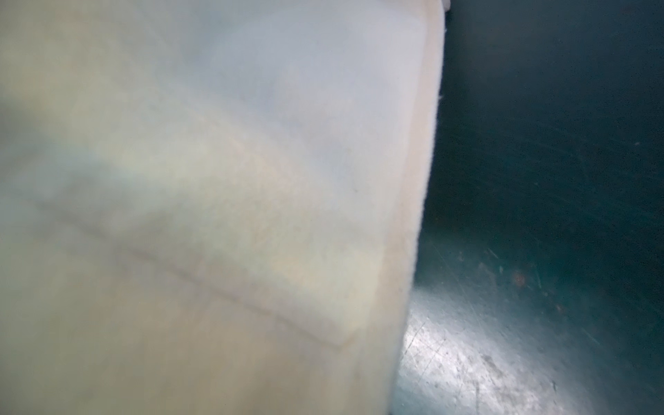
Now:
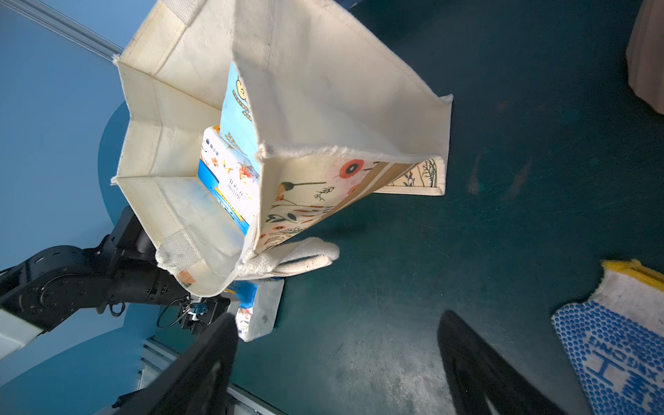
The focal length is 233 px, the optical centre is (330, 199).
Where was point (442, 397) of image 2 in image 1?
out of view
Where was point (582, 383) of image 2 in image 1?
out of view
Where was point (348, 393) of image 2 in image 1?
out of view
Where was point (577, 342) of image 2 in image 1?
out of view
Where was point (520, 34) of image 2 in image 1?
out of view
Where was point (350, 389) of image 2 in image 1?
out of view
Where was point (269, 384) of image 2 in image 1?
out of view
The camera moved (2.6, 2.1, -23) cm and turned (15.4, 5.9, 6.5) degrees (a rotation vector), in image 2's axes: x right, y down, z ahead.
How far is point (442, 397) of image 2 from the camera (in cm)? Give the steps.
In image 1: out of view, so can't triangulate
Depth ~ 27.7 cm
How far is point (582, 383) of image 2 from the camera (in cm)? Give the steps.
In image 1: out of view, so can't triangulate
Depth ~ 22.2 cm
